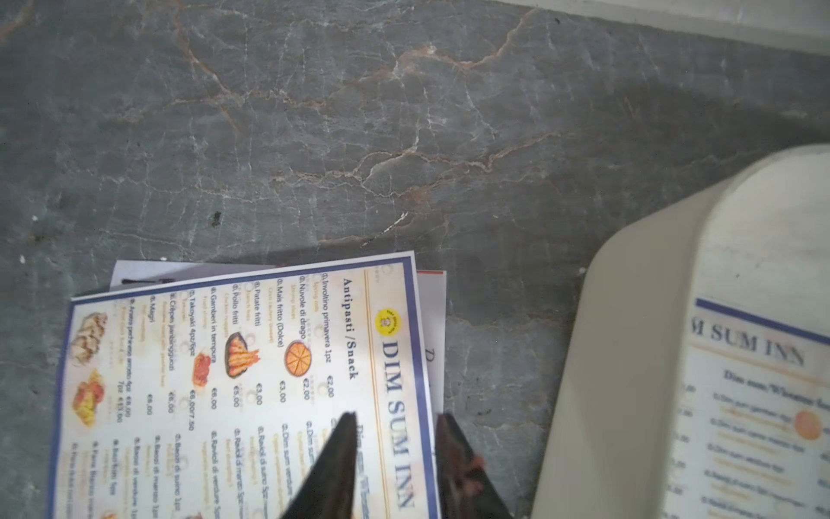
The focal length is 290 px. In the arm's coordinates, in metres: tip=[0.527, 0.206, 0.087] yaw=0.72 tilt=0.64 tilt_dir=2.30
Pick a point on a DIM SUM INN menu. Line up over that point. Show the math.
DIM SUM INN menu: at (214, 375)
Spot straight below the gripper: (401, 381)
Offset right in the image ≈ -0.104 m
Offset up in the image ≈ 0.001 m
Image right, in the arm's axes = (cos(yaw), sin(yaw)) = (cos(0.72), sin(0.72)) = (0.752, 0.659)
Image up, in the arm's axes = (-sin(yaw), cos(yaw)) = (-0.659, 0.752)
Move = offset right × image right + offset up × image up = -0.104 × (0.752, 0.659) + 0.001 × (-0.659, 0.752) = (-0.079, -0.068) m
New position = tip + move = (0.527, 0.206) + (-0.079, -0.068) = (0.448, 0.138) m
Distance to move = √((-0.079)² + (-0.068)²) = 0.104 m
Lined up already (within 0.02 m)? 0.104 ≥ 0.02, so no
